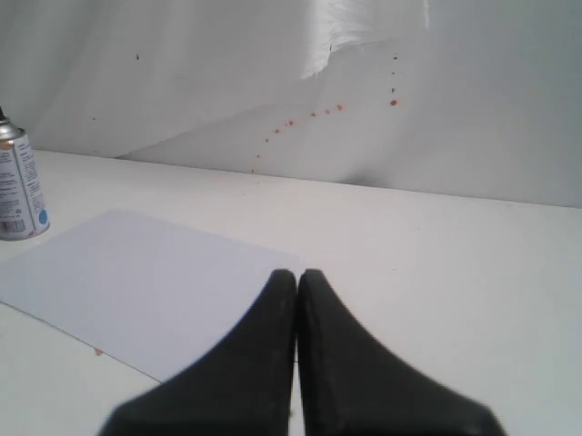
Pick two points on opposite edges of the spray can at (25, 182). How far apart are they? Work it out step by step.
Physical span ≈ 13.1 cm
Endpoints: (25, 132), (25, 238)
Span in pixels = 238 - 132 = 106 px
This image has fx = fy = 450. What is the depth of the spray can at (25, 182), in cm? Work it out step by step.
Depth = focal length * physical span / span in pixels = 450 * 13.1 / 106 = 55.6 cm
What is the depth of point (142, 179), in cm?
74.0
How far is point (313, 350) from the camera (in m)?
0.08
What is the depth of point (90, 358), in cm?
37.9
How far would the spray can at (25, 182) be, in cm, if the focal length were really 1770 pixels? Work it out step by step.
Depth = focal length * physical span / span in pixels = 1770 * 13.1 / 106 = 218.7 cm
